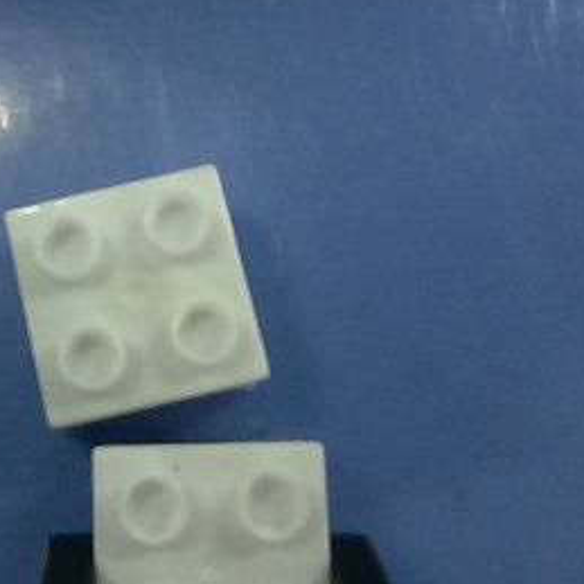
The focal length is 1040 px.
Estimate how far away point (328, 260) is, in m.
0.169
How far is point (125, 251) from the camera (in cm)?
15.0
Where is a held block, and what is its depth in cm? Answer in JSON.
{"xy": [210, 569], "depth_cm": 14.1}
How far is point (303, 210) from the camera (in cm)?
17.1
